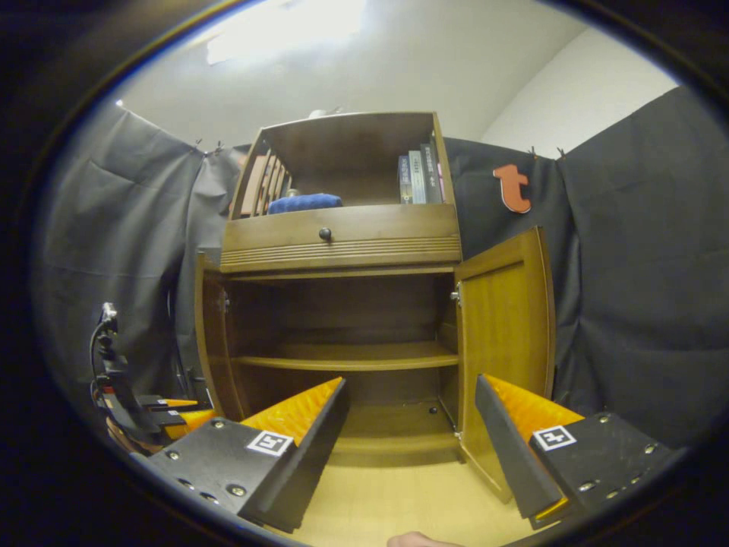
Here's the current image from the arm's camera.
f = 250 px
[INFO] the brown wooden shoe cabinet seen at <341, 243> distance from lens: 48.9 centimetres
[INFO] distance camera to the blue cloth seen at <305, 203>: 53.7 centimetres
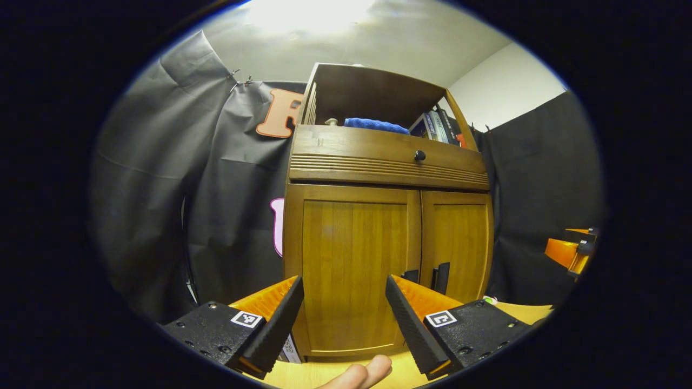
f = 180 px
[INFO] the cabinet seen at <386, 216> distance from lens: 31.5 centimetres
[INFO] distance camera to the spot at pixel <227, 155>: 51.6 centimetres
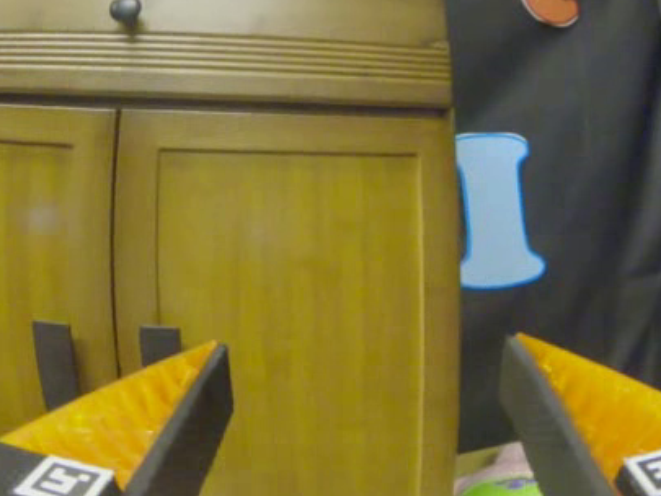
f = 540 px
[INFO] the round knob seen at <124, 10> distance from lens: 34.0 centimetres
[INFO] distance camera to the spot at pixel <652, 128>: 95.2 centimetres
